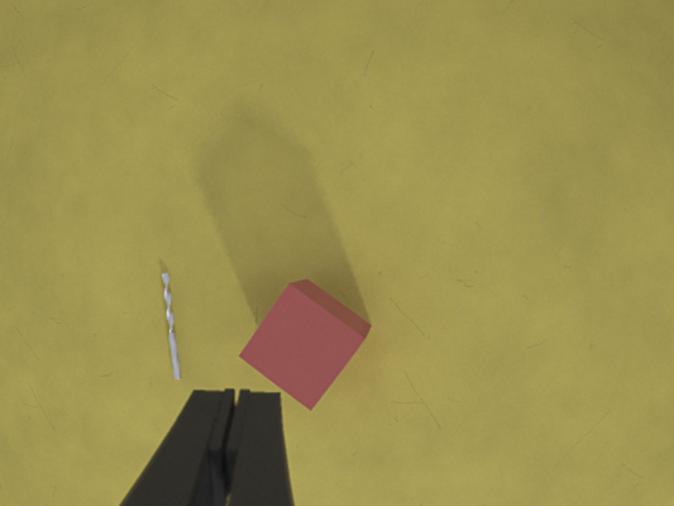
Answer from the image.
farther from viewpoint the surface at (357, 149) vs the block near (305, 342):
the surface at (357, 149)
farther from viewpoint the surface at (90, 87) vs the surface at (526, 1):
the surface at (90, 87)
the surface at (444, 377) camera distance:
239 millimetres
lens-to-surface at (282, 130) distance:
250 millimetres
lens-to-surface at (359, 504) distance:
244 millimetres
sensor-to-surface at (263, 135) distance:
252 millimetres
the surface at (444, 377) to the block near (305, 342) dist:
79 millimetres
